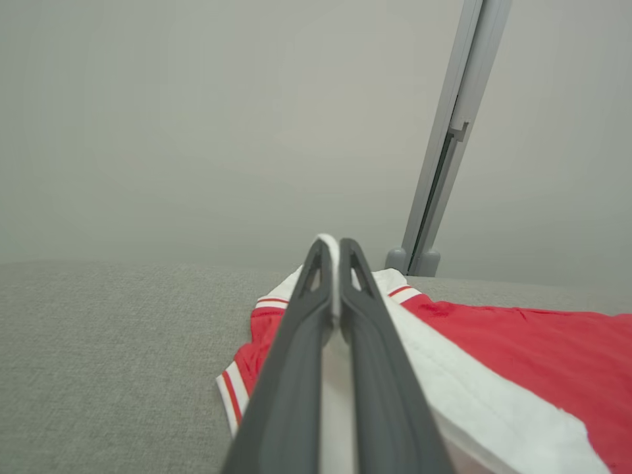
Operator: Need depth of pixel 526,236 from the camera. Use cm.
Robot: 65.3 centimeters
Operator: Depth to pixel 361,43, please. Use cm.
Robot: 47.6 centimeters
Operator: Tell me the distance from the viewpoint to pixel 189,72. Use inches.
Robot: 19.6 inches
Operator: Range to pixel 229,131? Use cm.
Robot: 54.3 centimeters
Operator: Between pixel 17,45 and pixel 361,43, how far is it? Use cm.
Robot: 51.1 centimeters
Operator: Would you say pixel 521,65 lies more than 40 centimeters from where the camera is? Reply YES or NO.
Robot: YES
